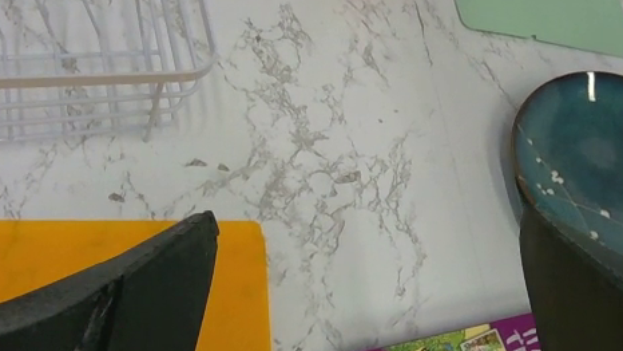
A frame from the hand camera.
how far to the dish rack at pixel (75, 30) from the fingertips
36.9 cm away.
